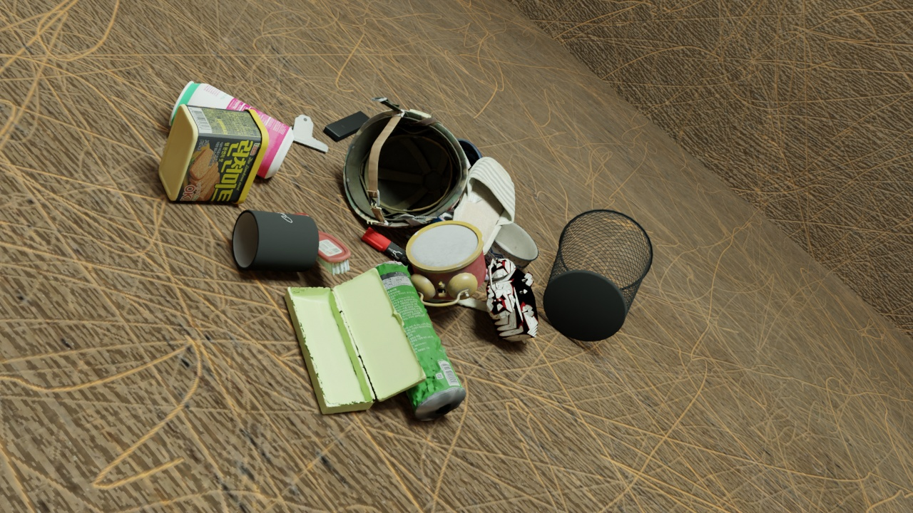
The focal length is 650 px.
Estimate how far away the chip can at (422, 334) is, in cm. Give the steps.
Edges: (388, 262), (444, 415)
Real size across the line of sight: about 22.0 cm
Size in pixels = sqrt((444 - 388)^2 + (415 - 262)^2) = 163 px
Distance from the camera = focal length * real size / size in pixels = 650 * 22.0 / 163 = 87.7 cm
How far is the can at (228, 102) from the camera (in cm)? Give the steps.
Edges: (176, 100), (285, 157)
Real size across the line of sight: about 18.5 cm
Size in pixels = sqrt((285 - 176)^2 + (157 - 100)^2) = 123 px
Distance from the camera = focal length * real size / size in pixels = 650 * 18.5 / 123 = 97.8 cm
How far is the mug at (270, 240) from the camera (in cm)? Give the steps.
Edges: (232, 240), (318, 240)
Real size across the line of sight: about 11.6 cm
Size in pixels = 318 - 232 = 86 px
Distance from the camera = focal length * real size / size in pixels = 650 * 11.6 / 86 = 87.7 cm
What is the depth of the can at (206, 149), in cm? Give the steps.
Edges: (162, 155), (264, 154)
Real size across the line of sight: about 13.8 cm
Size in pixels = sqrt((264 - 162)^2 + (155 - 154)^2) = 102 px
Distance from the camera = focal length * real size / size in pixels = 650 * 13.8 / 102 = 87.9 cm
